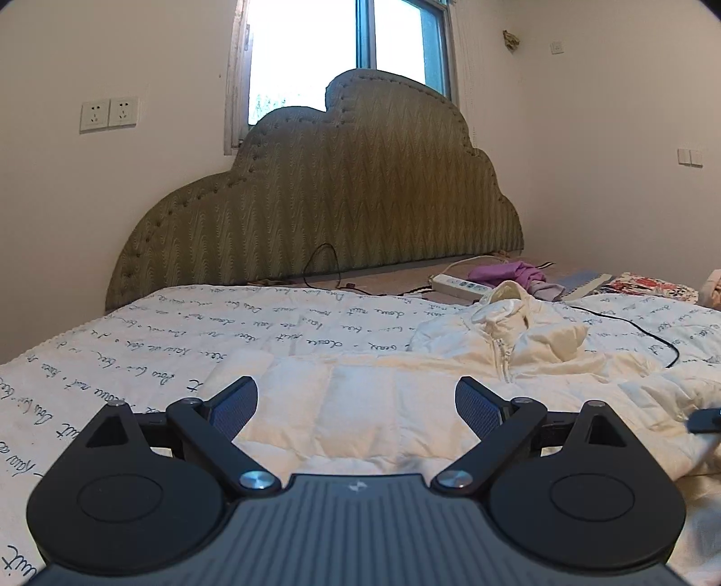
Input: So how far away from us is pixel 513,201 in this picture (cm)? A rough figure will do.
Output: About 185 centimeters.
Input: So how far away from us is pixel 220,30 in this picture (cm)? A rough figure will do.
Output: About 75 centimeters.
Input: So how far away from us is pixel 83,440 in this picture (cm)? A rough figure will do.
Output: About 6 centimeters.
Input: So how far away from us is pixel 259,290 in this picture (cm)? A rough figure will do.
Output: About 65 centimeters.
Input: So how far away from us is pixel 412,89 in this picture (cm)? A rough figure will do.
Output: About 120 centimeters.
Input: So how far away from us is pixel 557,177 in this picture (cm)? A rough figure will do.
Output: About 174 centimeters.
